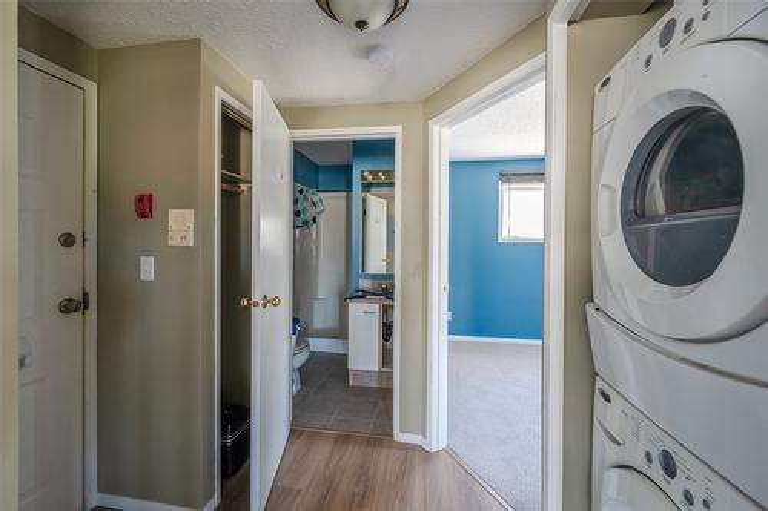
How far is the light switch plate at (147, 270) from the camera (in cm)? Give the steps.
Edge pixels: (147, 255), (147, 281)
True span ≈ 12.2 cm
Apparent span = 281 − 255 = 26 px
Focal length ≈ 320 px
Depth = focal length × true span ÷ apparent span = 320 × 12.2 ÷ 26 = 150.2 cm
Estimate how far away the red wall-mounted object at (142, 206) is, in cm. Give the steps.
Edge pixels: (143, 193), (143, 219)
True span ≈ 12.2 cm
Apparent span = 219 − 193 = 26 px
Depth = focal length × true span ÷ apparent span = 320 × 12.2 ÷ 26 = 150.2 cm
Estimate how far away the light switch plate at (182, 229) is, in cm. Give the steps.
Edge pixels: (180, 208), (180, 246)
True span ≈ 17.6 cm
Apparent span = 246 − 208 = 38 px
Depth = focal length × true span ÷ apparent span = 320 × 17.6 ÷ 38 = 148.2 cm
